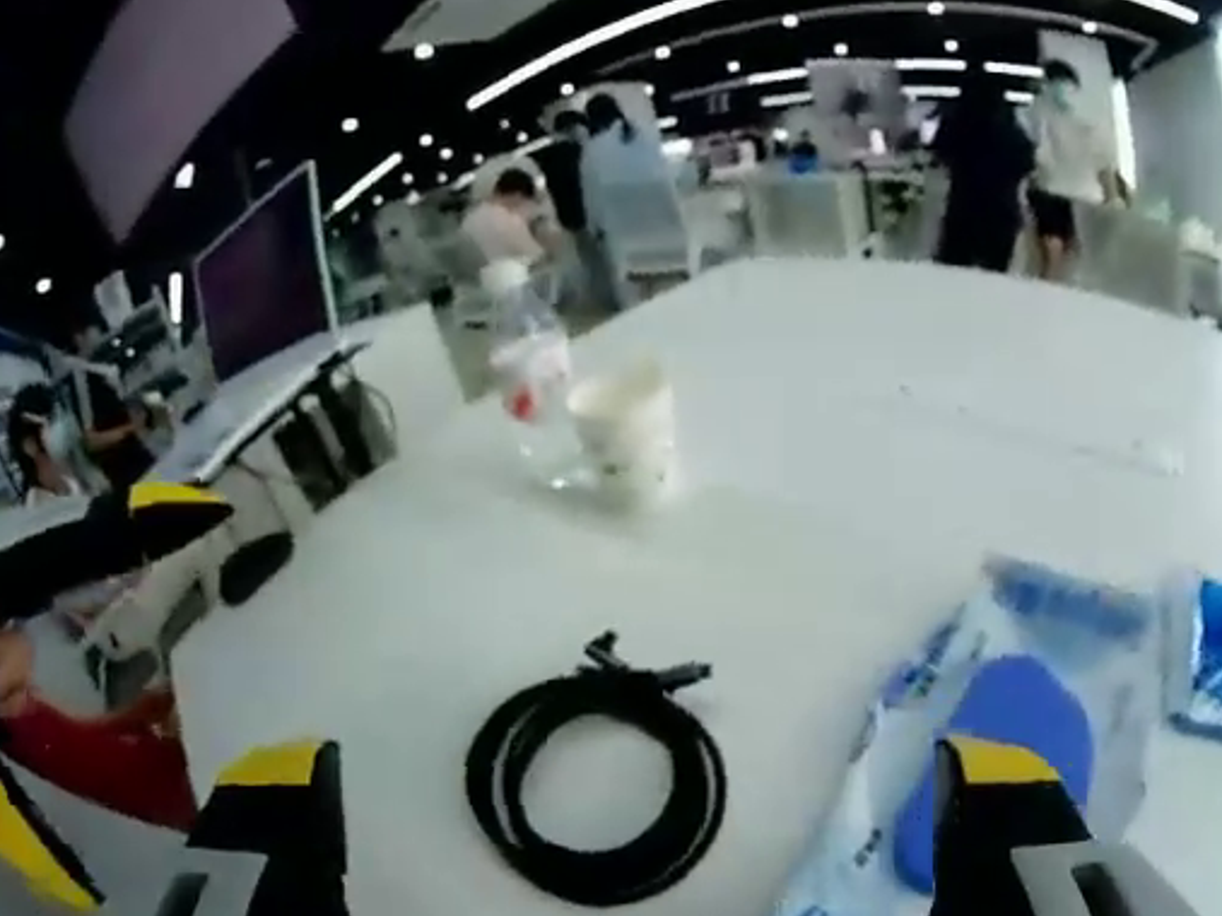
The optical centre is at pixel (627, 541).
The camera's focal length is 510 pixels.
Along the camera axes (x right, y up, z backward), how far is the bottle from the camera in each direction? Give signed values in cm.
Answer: (-7.0, 12.0, -33.0)
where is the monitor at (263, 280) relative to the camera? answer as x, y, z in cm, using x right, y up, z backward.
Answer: (-47.8, 31.6, -47.7)
